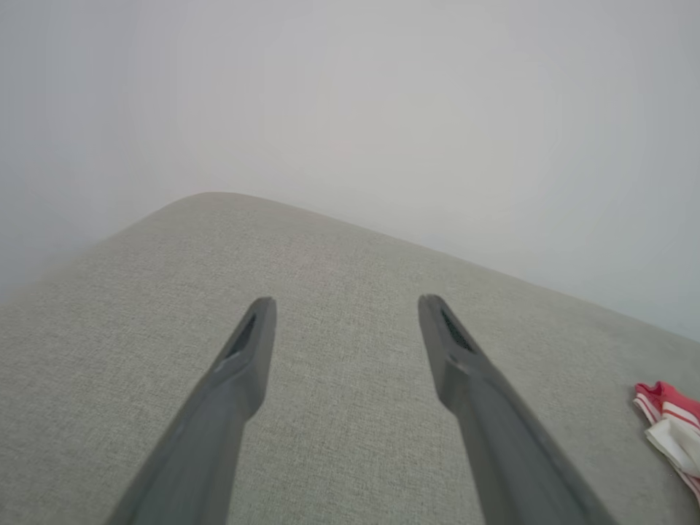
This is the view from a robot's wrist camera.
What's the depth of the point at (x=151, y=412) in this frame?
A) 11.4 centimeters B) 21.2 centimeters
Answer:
B)
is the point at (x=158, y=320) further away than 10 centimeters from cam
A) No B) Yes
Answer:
B)
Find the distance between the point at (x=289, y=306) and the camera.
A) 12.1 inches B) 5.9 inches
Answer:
A)
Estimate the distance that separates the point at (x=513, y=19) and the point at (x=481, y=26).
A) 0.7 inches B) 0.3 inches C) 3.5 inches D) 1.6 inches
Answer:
D)
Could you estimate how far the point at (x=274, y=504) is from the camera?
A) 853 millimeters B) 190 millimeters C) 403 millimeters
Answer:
B)
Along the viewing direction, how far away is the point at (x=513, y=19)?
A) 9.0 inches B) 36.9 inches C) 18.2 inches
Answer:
C)
